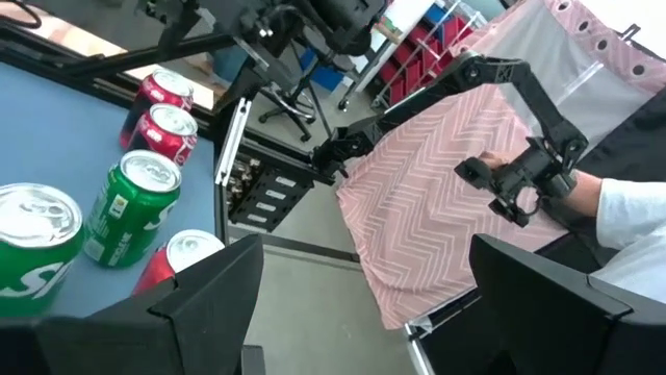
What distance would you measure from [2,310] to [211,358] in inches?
10.66

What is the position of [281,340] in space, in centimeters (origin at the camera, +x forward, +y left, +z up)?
(148.0, 24.2, -65.6)

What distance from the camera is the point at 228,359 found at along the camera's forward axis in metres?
0.081

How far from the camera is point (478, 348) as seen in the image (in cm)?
173.7

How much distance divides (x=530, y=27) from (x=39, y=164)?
2371 millimetres

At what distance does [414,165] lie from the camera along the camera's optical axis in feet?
7.695

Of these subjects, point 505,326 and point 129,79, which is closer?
point 505,326

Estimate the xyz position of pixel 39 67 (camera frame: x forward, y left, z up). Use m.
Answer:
(0.470, 0.420, 0.175)

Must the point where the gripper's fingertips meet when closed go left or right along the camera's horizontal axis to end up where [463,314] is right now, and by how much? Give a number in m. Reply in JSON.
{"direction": "right", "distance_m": 0.692}

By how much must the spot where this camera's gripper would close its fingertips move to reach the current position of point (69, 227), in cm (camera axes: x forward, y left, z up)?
(12.8, 20.0, -0.7)

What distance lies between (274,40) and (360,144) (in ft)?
1.128

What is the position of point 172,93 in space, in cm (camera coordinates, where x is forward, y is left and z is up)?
(43.4, 21.3, 12.7)

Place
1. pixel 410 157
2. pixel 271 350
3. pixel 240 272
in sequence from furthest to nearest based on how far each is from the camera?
pixel 410 157
pixel 271 350
pixel 240 272

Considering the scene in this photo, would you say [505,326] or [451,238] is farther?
[451,238]

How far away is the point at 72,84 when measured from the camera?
49.6 cm

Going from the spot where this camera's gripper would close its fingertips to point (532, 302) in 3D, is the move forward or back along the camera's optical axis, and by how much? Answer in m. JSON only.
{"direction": "back", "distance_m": 0.032}

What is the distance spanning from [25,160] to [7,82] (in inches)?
5.67

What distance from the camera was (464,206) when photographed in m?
1.974

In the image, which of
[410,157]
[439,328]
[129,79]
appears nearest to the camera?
[129,79]

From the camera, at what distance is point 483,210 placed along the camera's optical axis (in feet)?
6.186

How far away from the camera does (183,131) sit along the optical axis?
14.96 inches

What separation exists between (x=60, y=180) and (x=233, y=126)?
245 mm

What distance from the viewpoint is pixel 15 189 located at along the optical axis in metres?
0.229

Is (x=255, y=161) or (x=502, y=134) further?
(x=502, y=134)

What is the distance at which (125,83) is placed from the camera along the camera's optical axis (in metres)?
0.538

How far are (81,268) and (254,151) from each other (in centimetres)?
37.1

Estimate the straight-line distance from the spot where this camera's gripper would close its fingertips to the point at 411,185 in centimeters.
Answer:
223.5
